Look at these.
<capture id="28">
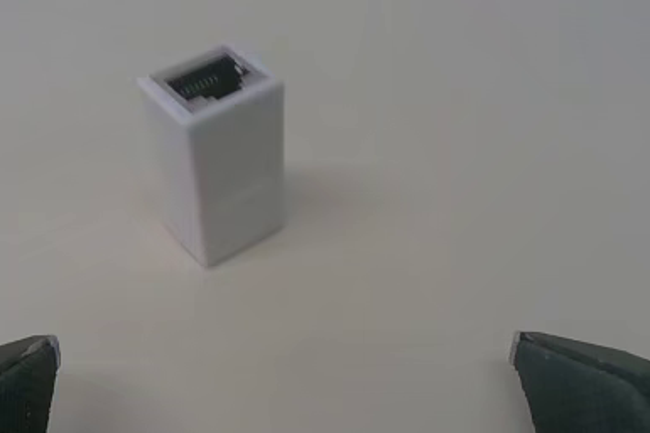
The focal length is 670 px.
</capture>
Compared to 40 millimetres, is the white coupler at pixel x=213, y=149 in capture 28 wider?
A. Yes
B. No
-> B.
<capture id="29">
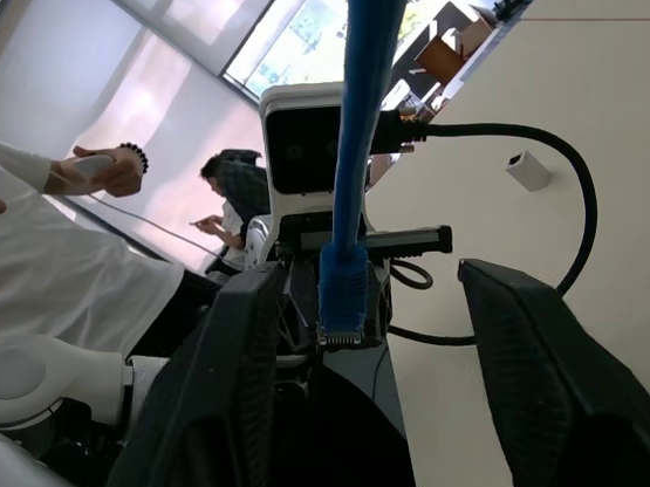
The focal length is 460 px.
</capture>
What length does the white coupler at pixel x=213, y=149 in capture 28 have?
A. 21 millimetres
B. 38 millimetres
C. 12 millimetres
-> B.
